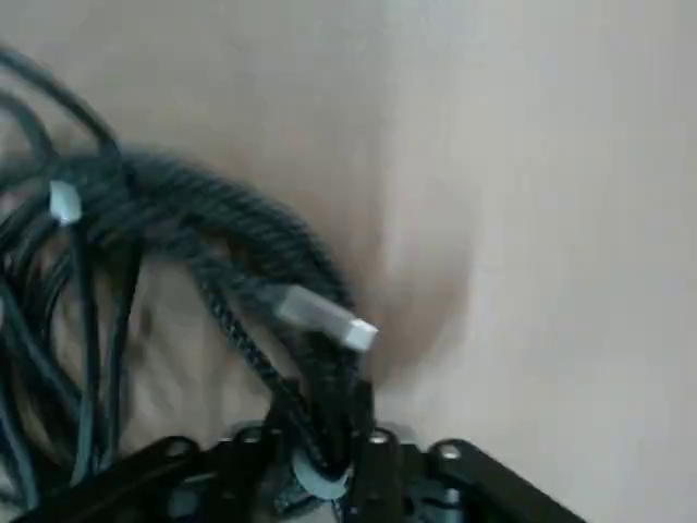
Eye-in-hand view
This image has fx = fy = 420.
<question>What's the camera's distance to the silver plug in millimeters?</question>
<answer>119</answer>
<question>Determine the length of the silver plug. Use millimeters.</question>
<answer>28</answer>
